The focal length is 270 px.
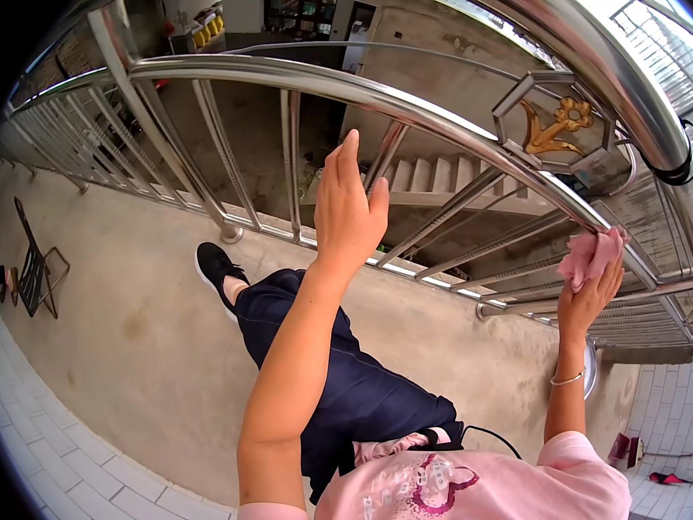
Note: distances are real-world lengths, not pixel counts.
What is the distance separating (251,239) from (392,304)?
56.1 cm

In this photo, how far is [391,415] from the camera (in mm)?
339

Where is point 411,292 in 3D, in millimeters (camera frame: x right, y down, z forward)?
(234, 119, 948)

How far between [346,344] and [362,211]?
0.231 meters

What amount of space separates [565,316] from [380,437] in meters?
0.346

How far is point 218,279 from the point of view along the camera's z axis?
0.596 meters

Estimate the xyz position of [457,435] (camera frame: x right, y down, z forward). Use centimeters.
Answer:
(20.4, 33.7, 39.8)

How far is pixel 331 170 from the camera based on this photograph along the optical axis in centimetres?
27.4

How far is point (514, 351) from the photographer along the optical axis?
96.6cm

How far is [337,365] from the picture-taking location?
1.008 feet

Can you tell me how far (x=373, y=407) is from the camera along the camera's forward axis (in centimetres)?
32.1

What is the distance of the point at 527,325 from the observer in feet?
3.265

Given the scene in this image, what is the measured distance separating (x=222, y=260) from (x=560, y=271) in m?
0.726

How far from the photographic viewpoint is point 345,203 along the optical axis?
0.846 ft

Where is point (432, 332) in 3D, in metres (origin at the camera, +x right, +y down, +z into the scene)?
(0.317, 0.269, 0.929)

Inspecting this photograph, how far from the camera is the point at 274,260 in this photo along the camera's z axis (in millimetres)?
894
